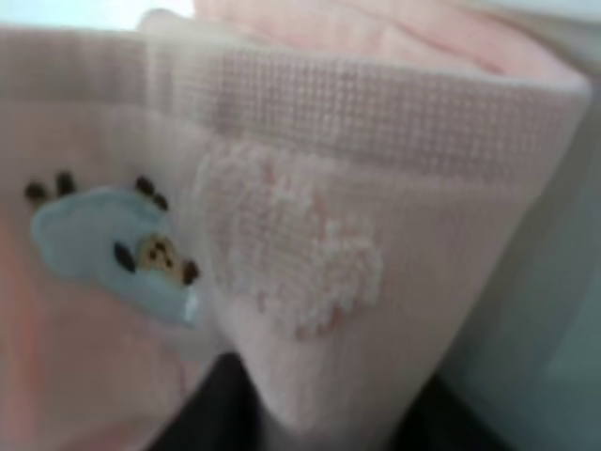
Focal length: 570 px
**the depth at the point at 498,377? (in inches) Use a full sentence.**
The point at 498,377 appears at a camera distance of 4 inches.

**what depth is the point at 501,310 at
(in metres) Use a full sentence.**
Along the camera's viewing axis, the point at 501,310 is 0.09 metres out.

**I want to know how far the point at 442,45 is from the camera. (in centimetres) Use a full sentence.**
The point at 442,45 appears at a camera distance of 10 centimetres.

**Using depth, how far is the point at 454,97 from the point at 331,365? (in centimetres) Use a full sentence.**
The actual distance between the point at 454,97 and the point at 331,365 is close to 4 centimetres.

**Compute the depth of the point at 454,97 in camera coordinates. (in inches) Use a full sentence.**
The distance from the camera to the point at 454,97 is 3 inches.

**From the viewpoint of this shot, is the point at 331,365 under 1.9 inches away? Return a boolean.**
false

